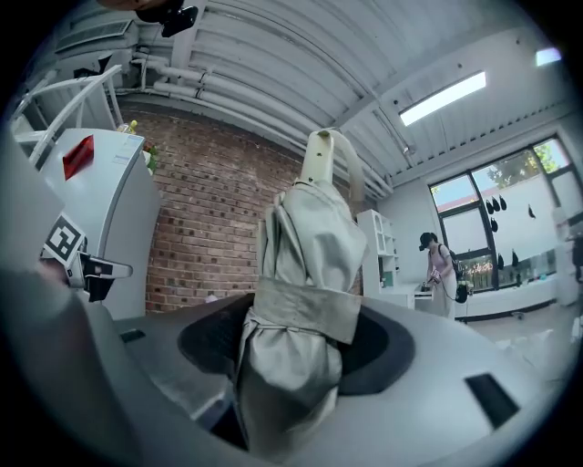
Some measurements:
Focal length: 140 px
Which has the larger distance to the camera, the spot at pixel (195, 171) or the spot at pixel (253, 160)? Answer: the spot at pixel (253, 160)
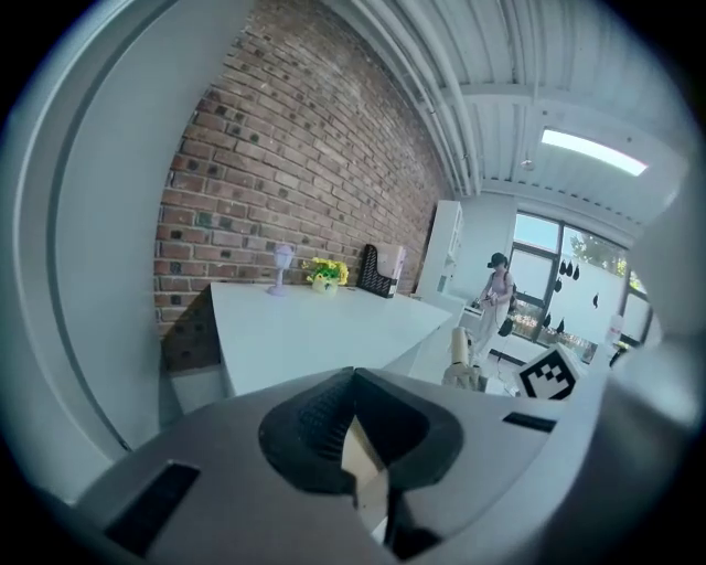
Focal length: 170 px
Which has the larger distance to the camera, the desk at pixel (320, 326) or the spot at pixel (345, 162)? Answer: the spot at pixel (345, 162)
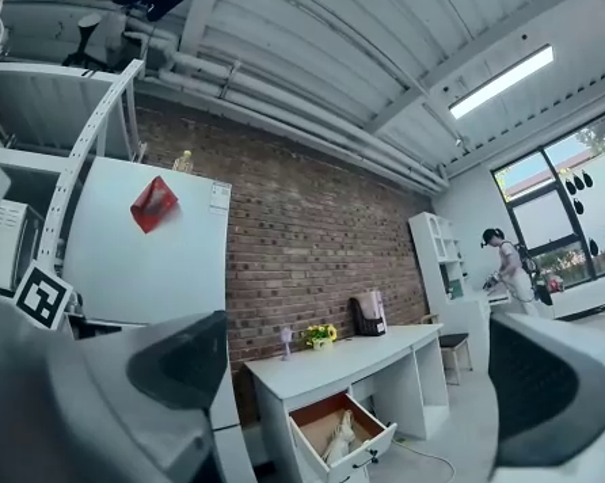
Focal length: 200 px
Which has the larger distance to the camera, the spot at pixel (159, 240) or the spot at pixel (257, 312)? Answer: the spot at pixel (257, 312)
